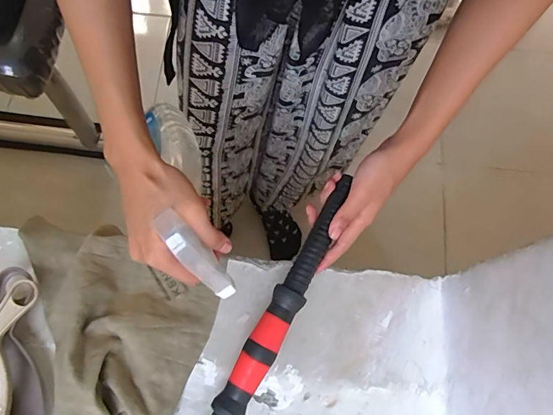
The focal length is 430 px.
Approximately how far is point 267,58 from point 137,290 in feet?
1.057

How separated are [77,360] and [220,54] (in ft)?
1.243

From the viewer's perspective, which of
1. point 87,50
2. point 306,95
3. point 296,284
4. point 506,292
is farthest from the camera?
point 306,95

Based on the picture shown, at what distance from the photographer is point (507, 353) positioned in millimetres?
362

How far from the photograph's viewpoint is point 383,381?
44.3 centimetres

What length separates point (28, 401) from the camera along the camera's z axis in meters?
0.392

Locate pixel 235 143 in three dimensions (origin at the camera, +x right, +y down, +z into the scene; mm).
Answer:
(-68, -104, 705)

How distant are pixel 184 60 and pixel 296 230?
1.907 feet

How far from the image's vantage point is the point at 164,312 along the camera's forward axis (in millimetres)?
434

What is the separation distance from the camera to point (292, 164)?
2.682 feet

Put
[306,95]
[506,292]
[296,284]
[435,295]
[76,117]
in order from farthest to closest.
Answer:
[76,117]
[306,95]
[435,295]
[296,284]
[506,292]

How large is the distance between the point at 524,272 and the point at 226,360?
0.279m

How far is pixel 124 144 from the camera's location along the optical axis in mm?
335

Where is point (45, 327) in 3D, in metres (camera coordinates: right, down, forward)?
(-0.238, 0.123, 0.422)

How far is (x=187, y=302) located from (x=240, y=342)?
0.069 metres

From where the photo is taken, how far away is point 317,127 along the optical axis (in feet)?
2.186

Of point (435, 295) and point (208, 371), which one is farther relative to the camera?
point (435, 295)

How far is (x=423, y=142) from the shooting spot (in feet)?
1.315

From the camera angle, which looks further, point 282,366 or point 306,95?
point 306,95

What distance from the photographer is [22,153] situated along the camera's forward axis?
107.4cm

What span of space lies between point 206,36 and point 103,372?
38.6 centimetres

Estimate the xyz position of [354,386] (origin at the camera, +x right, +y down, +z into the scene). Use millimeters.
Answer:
(78, 182, 439)

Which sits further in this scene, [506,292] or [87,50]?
[506,292]
